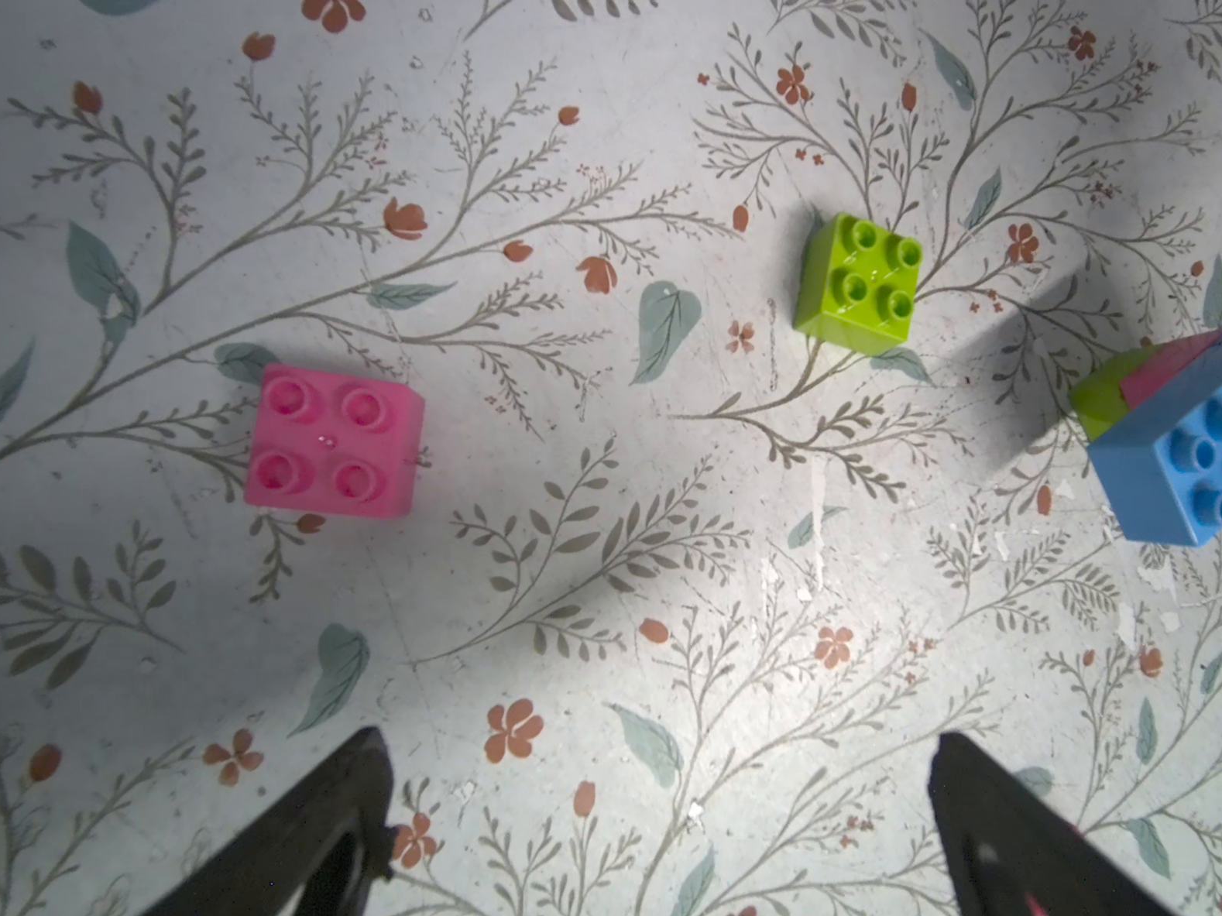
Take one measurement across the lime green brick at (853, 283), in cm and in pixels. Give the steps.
Real span ~ 3.5 cm
Endpoints: (803, 274), (914, 295)
Apparent span = sqrt((914 - 803)**2 + (295 - 274)**2) = 113 px
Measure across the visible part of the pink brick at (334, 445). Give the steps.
Real span ~ 3.1 cm
Endpoints: (326, 513), (344, 376)
Apparent span = sqrt((344 - 326)**2 + (513 - 376)**2) = 138 px
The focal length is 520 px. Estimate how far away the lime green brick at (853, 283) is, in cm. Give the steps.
Distance = focal length * real span / apparent span = 520 * 3.5 / 113 = 16.1 cm
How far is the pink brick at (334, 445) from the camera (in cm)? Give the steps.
Distance = focal length * real span / apparent span = 520 * 3.1 / 138 = 11.7 cm
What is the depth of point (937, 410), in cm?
19.1
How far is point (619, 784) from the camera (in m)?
0.157
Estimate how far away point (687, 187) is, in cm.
17.1
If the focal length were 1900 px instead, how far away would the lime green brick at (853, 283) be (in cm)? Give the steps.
Distance = focal length * real span / apparent span = 1900 * 3.5 / 113 = 58.8 cm
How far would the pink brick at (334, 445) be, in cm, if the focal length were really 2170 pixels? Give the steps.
Distance = focal length * real span / apparent span = 2170 * 3.1 / 138 = 48.7 cm
